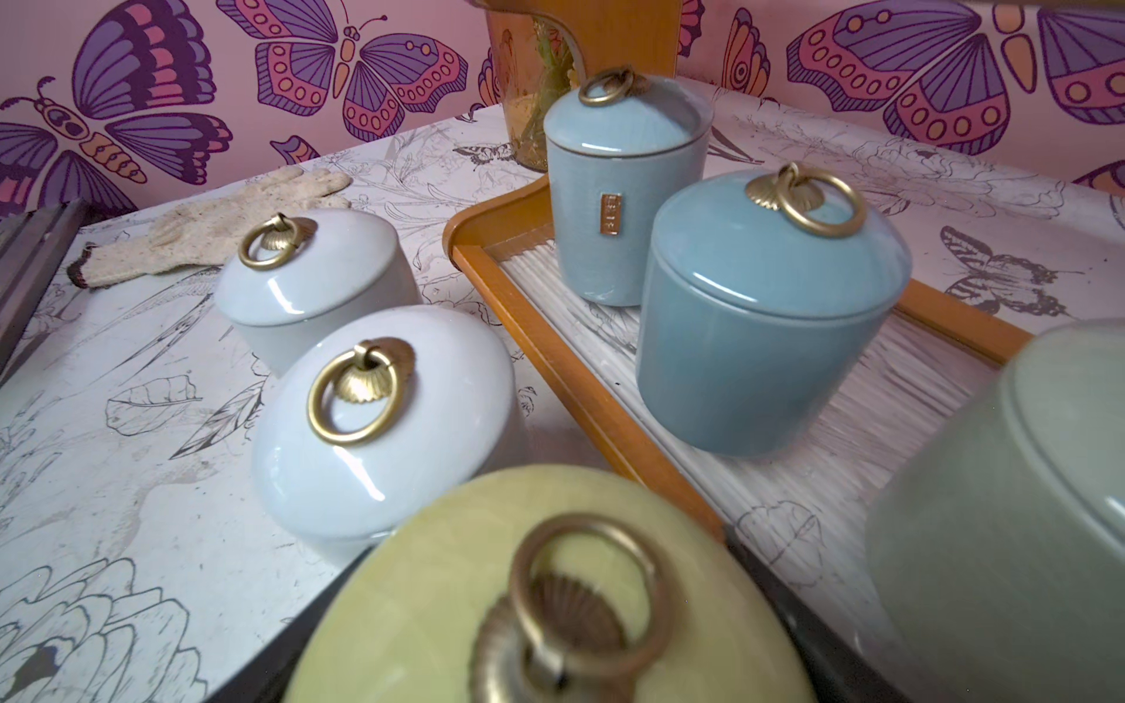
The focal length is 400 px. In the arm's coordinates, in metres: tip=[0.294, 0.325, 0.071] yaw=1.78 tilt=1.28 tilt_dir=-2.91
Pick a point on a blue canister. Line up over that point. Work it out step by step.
Blue canister: at (779, 269)
Where the gripper would land: (555, 570)
Offset right in the image: about 0.065 m
Offset up in the image: about 0.058 m
Image right, in the arm's axes = (cos(yaw), sin(yaw)) = (cos(1.78), sin(1.78)) = (-0.208, 0.978)
Image up, in the arm's axes = (-sin(yaw), cos(yaw)) = (-0.978, -0.208)
Move = offset right * image right + offset up * image up = 0.065 * (-0.208, 0.978) + 0.058 * (-0.978, -0.208) = (-0.070, 0.052) m
Target = tip + move = (0.294, 0.325) + (-0.070, 0.052) = (0.224, 0.377) m
Length of the move = sqrt((-0.070)^2 + 0.052^2) = 0.087 m
Lined up before moving (within 0.02 m)? 0.087 >= 0.02, so no
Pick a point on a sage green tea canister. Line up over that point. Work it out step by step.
Sage green tea canister: at (998, 521)
Where the gripper would land: (555, 570)
Offset right in the image: about 0.096 m
Offset up in the image: about 0.002 m
Image right, in the arm's axes = (cos(yaw), sin(yaw)) = (cos(1.78), sin(1.78)) = (-0.208, 0.978)
Image up, in the arm's axes = (-sin(yaw), cos(yaw)) = (-0.978, -0.208)
Move = offset right * image right + offset up * image up = 0.096 * (-0.208, 0.978) + 0.002 * (-0.978, -0.208) = (-0.022, 0.093) m
Target = tip + move = (0.294, 0.325) + (-0.022, 0.093) = (0.272, 0.418) m
Length of the move = sqrt((-0.022)^2 + 0.093^2) = 0.096 m
Lined up before moving (within 0.02 m)? 0.096 >= 0.02, so no
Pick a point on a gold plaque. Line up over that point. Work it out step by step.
Gold plaque: at (611, 198)
Where the gripper would land: (555, 570)
Offset right in the image: about 0.028 m
Offset up in the image: about 0.139 m
Image right, in the arm's axes = (cos(yaw), sin(yaw)) = (cos(1.78), sin(1.78)) = (-0.208, 0.978)
Image up, in the arm's axes = (-sin(yaw), cos(yaw)) = (-0.978, -0.208)
Move = offset right * image right + offset up * image up = 0.028 * (-0.208, 0.978) + 0.139 * (-0.978, -0.208) = (-0.142, -0.002) m
Target = tip + move = (0.294, 0.325) + (-0.142, -0.002) = (0.152, 0.323) m
Length of the move = sqrt((-0.142)^2 + (-0.002)^2) = 0.142 m
Lined up before moving (within 0.02 m)? 0.142 >= 0.02, so no
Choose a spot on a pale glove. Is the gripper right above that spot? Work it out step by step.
Pale glove: at (197, 232)
Where the gripper would land: (555, 570)
Offset right in the image: about -0.313 m
Offset up in the image: about 0.274 m
Image right, in the arm's axes = (cos(yaw), sin(yaw)) = (cos(1.78), sin(1.78)) = (-0.208, 0.978)
Image up, in the arm's axes = (-sin(yaw), cos(yaw)) = (-0.978, -0.208)
Move = offset right * image right + offset up * image up = -0.313 * (-0.208, 0.978) + 0.274 * (-0.978, -0.208) = (-0.203, -0.363) m
Target = tip + move = (0.294, 0.325) + (-0.203, -0.363) = (0.091, -0.038) m
Length of the move = sqrt((-0.203)^2 + (-0.363)^2) = 0.416 m
Lined up (within 0.02 m)? 0.416 >= 0.02, so no
